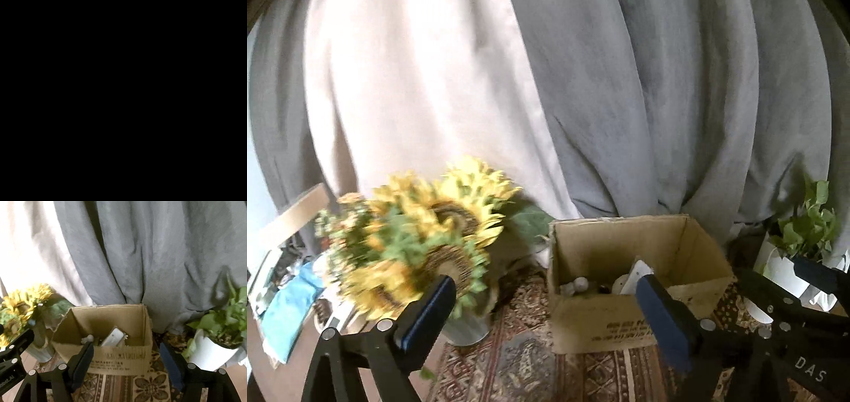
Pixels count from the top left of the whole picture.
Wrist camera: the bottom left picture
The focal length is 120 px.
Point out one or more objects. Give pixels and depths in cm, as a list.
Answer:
- green plant (223, 334): 18.0 cm

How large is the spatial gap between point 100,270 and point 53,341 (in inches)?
7.74

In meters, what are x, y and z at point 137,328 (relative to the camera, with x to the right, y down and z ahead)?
(0.047, 0.086, 0.359)

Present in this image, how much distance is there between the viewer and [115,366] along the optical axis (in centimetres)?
23.9

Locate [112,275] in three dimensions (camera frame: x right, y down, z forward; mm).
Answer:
(-28, -65, 278)

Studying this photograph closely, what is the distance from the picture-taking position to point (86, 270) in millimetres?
272

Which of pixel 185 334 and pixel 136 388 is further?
pixel 185 334

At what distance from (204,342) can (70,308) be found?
0.37 metres

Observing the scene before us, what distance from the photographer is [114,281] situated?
291 mm

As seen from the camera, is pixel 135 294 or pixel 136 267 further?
pixel 135 294

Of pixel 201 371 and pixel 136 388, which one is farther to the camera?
pixel 136 388

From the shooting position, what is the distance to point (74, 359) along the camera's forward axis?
7.7cm

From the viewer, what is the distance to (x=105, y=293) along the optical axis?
1.005 feet

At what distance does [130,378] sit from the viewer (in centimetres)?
26.7

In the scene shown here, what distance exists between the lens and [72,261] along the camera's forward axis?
0.35m

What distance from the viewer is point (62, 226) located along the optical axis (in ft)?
0.72

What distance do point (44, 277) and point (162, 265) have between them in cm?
33.5

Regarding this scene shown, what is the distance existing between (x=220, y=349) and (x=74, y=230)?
40.2 cm
